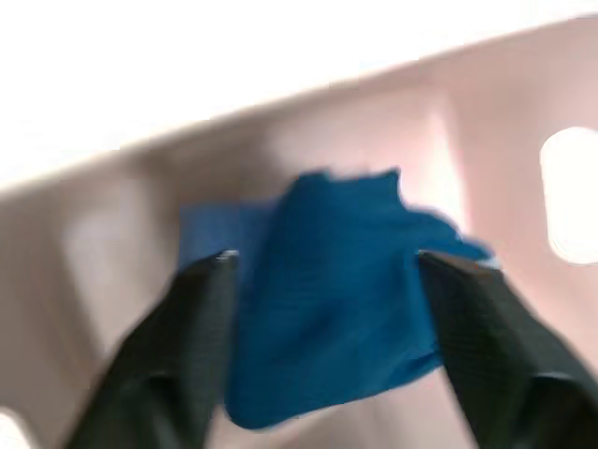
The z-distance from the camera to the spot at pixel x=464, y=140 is 206 millimeters.
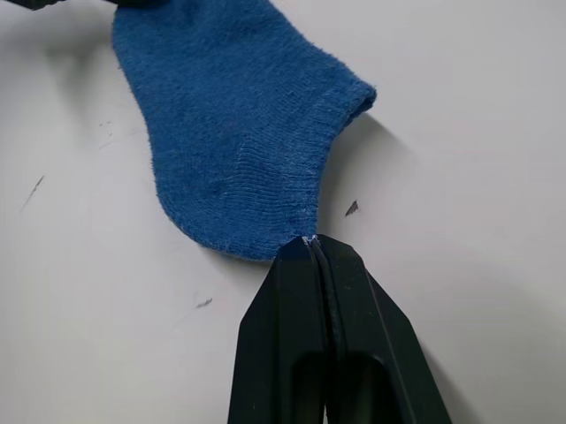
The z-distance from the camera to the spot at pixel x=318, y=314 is 63 millimeters.
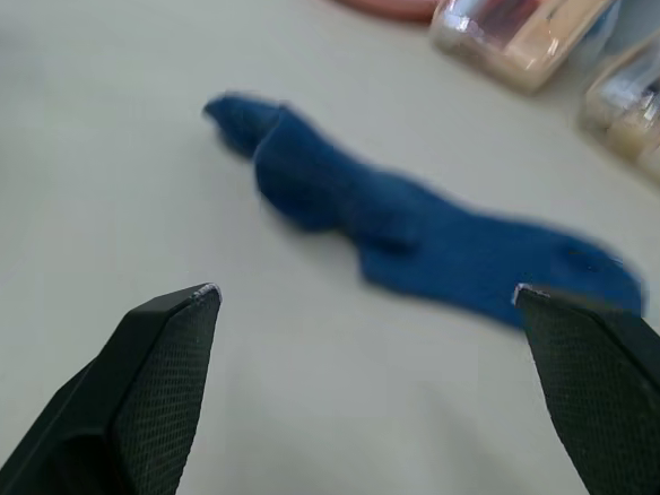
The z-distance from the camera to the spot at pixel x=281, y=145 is 186 millimeters.
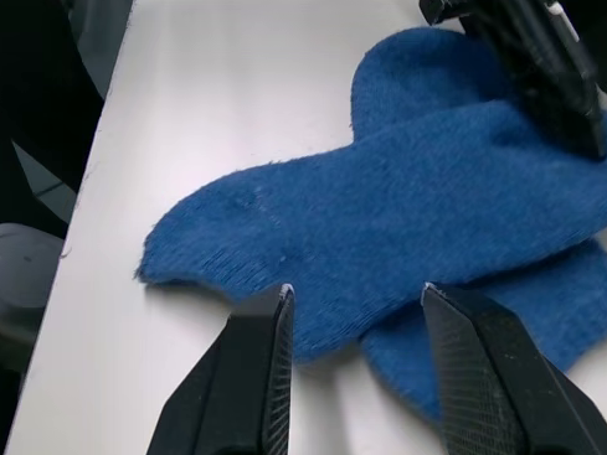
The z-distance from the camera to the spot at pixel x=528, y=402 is 60 millimeters.
